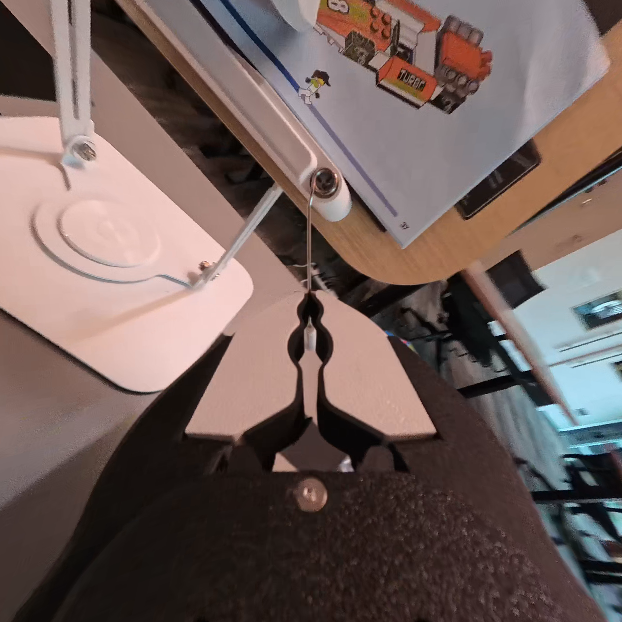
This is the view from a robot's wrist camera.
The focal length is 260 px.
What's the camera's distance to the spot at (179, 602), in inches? Somewhere near 1.5 inches.
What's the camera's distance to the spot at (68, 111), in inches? Somewhere near 6.9 inches.
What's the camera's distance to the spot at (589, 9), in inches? Somewhere near 3.6 inches.
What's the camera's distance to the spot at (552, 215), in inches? Somewhere near 158.9 inches.
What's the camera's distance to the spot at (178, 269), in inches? Somewhere near 9.3 inches.
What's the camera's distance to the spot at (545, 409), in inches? Somewhere near 188.7 inches.
